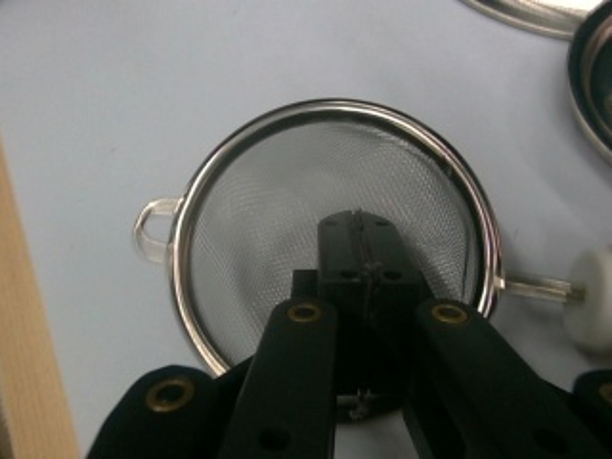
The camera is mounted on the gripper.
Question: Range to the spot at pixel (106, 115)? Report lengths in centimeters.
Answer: 15.2

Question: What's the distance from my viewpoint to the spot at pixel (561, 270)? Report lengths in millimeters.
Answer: 105

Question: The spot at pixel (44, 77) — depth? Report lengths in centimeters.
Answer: 16.6

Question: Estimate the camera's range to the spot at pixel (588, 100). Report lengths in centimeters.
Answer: 10.2

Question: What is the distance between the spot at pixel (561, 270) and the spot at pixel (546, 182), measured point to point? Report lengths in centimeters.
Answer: 2.5

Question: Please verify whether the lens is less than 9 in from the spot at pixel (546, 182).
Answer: Yes.

